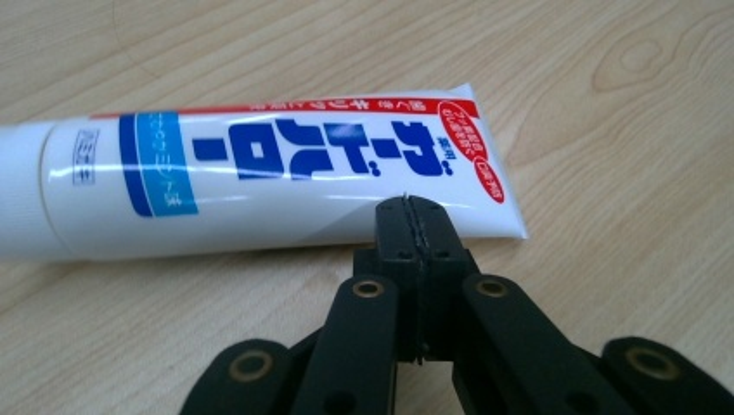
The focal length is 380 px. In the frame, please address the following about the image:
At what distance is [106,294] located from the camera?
11.4 cm

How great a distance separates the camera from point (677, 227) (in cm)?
13.3

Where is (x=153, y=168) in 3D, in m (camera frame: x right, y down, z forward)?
(-0.055, -0.010, 0.096)

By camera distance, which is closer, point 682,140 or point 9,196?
point 9,196

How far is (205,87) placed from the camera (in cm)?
14.6

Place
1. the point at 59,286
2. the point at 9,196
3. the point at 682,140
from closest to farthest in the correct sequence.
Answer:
the point at 9,196 < the point at 59,286 < the point at 682,140

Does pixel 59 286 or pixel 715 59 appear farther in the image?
pixel 715 59

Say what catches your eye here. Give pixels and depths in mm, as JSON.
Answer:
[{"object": "tube", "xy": [260, 182], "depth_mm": 102}]

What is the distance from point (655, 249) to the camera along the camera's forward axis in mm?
129

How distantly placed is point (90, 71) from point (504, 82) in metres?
0.165

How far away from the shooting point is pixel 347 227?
0.313 feet

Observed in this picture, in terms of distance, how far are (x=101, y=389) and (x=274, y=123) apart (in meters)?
0.090

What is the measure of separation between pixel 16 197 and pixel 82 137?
0.020 meters

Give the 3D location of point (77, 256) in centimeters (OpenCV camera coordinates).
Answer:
(-7.8, 1.3, 10.0)

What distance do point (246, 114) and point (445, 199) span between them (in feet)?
0.201

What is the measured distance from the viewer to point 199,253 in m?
0.109

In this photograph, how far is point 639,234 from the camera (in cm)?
13.1

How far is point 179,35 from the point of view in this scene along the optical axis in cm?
15.5
